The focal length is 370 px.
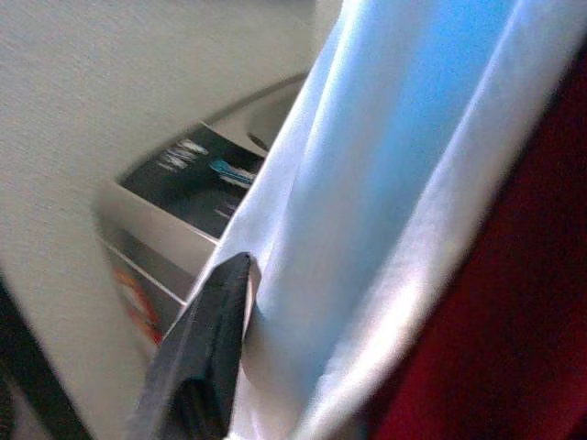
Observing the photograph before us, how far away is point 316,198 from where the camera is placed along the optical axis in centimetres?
8.1

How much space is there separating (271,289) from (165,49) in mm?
431

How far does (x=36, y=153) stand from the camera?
367 mm

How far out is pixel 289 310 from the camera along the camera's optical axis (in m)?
0.086

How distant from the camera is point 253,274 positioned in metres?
0.092

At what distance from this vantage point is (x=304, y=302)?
84mm

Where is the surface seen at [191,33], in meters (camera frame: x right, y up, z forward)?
(-0.126, 0.223, 0.454)

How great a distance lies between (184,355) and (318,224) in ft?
0.124

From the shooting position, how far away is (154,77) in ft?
1.422

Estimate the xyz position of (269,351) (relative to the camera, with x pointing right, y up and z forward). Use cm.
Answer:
(-0.6, -3.2, 8.8)

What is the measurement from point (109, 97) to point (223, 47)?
0.565 feet

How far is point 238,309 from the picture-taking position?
0.270ft

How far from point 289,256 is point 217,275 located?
0.017m

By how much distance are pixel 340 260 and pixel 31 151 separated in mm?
398

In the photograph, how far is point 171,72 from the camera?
1.467 feet

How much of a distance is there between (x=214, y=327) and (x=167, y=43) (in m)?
0.442

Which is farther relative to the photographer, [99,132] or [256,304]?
[99,132]

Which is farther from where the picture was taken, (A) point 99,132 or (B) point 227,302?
(A) point 99,132

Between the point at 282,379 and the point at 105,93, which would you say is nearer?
the point at 282,379

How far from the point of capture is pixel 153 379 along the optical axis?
7.0 centimetres

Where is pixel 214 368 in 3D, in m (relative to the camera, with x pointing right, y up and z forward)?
(-0.015, -0.030, 0.071)
